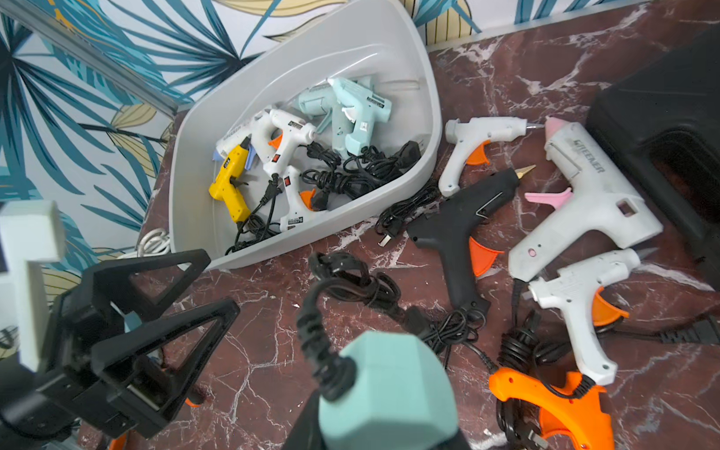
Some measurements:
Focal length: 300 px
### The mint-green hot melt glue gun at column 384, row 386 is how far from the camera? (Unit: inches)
2.6

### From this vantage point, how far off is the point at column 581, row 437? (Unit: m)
0.259

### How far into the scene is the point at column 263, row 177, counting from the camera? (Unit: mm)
581

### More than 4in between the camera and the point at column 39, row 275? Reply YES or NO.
YES

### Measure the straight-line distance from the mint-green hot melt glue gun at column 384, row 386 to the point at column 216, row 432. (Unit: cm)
53.6

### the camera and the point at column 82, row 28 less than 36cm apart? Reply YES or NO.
NO

